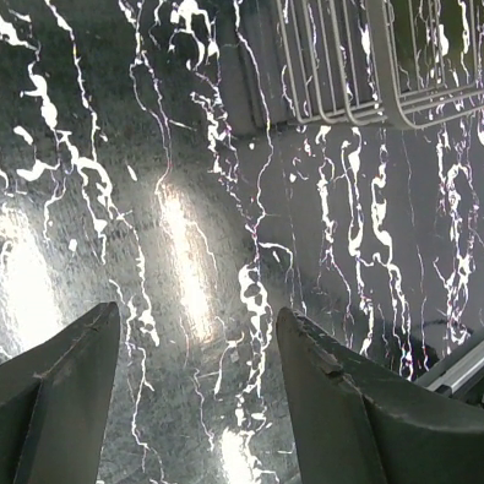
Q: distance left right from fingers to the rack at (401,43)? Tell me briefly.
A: Probably 18.8 centimeters to the right.
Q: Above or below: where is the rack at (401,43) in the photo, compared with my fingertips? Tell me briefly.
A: The rack at (401,43) appears above the fingertips in the photo.
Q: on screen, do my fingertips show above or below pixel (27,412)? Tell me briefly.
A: In the photo, the fingertips are above pixel (27,412).
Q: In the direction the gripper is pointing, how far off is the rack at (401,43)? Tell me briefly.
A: Roughly 37.0 centimeters.
